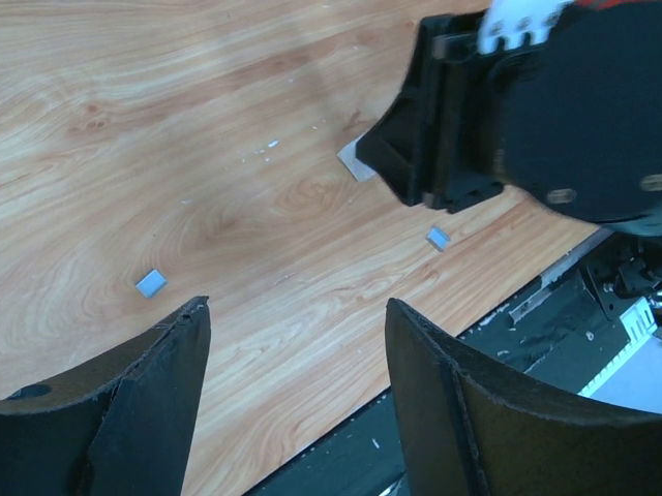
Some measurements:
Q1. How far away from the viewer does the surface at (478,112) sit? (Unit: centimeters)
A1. 21.1

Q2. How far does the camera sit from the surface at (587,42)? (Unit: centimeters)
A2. 11.9

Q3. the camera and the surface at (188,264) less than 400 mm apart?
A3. yes

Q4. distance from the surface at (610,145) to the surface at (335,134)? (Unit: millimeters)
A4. 258

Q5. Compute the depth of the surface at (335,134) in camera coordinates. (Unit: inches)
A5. 14.1

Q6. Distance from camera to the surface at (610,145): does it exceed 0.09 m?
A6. yes

